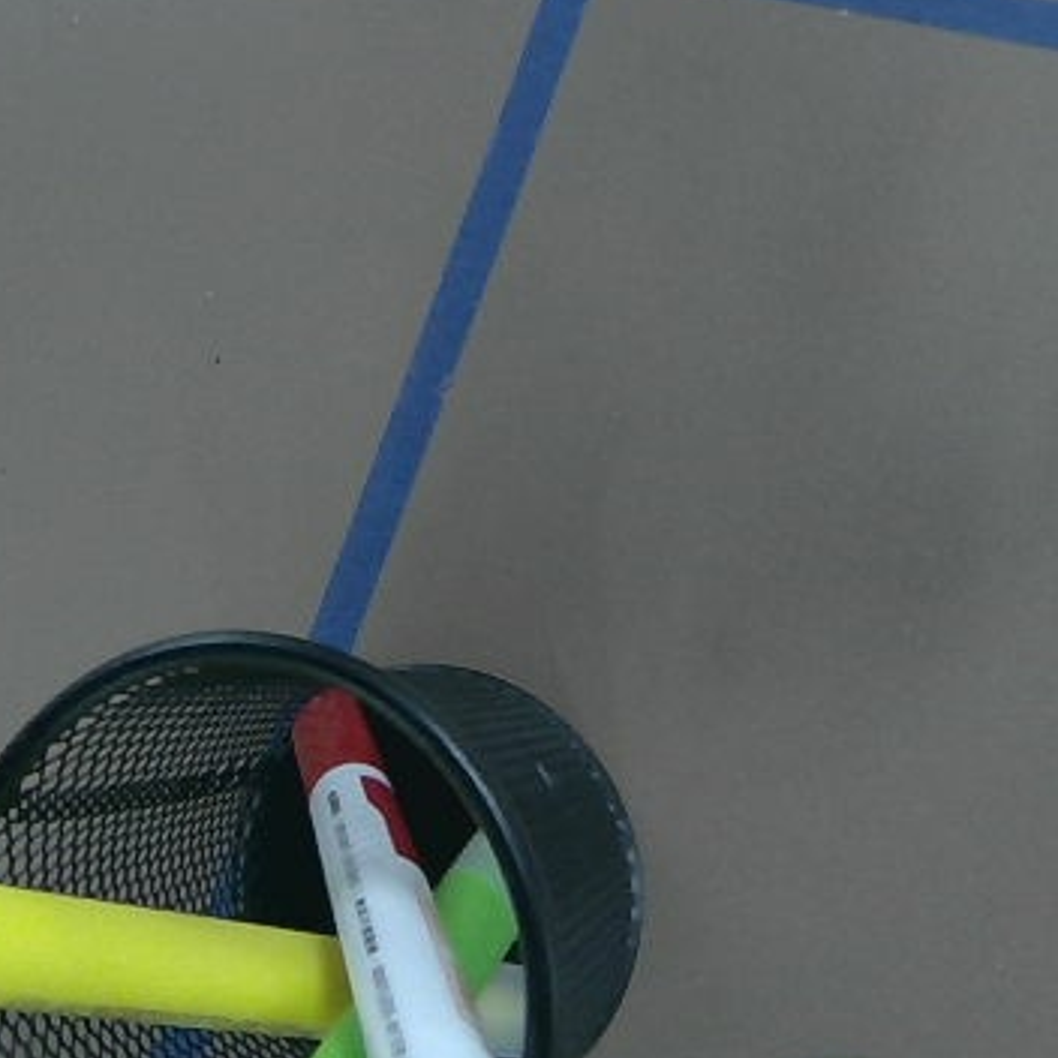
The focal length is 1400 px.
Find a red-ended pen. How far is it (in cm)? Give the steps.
Location: (407, 993)
Endpoints: (333, 917), (426, 882)
Size in the image = sqrt((426 - 333)**2 + (917 - 882)**2) = 99 px
Physical size ~ 1.4 cm
Depth = focal length * physical size / size in the image = 1400 * 1.4 / 99 = 19.8 cm
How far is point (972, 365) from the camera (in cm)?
26.2
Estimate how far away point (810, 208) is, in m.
0.278
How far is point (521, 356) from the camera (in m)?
0.290
